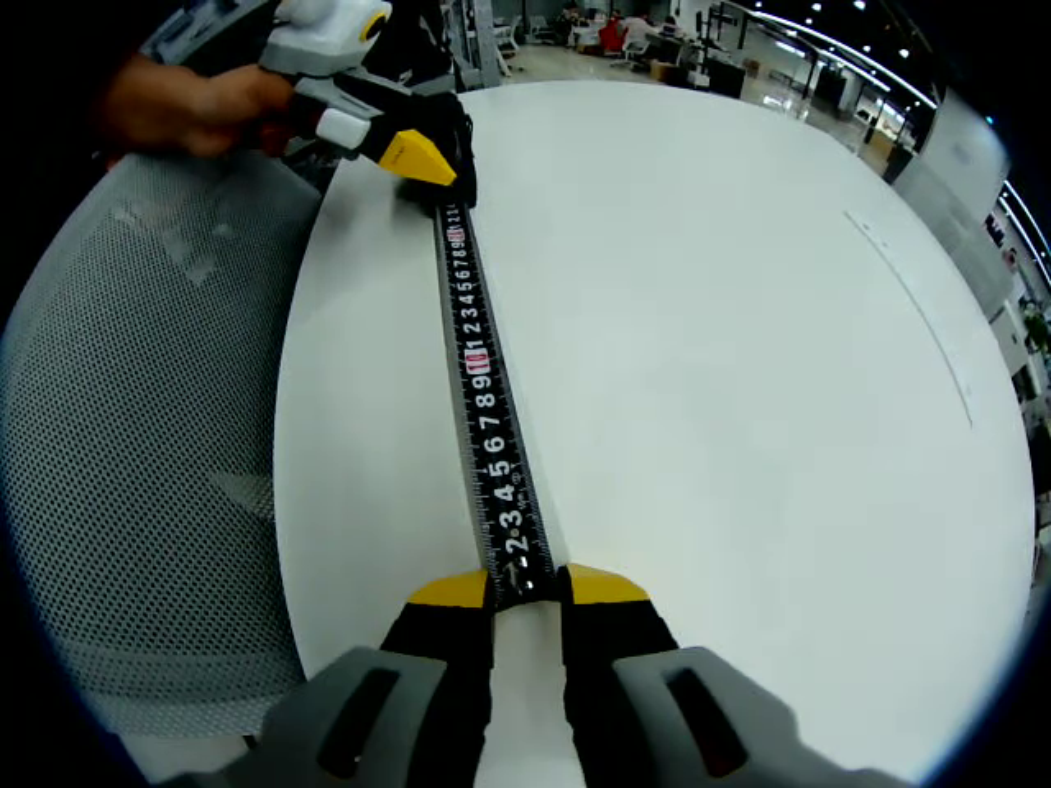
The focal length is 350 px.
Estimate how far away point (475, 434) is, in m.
0.139
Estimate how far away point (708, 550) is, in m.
0.123
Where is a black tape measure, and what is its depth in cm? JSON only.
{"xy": [509, 526], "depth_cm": 11.5}
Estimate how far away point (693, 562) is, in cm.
12.2
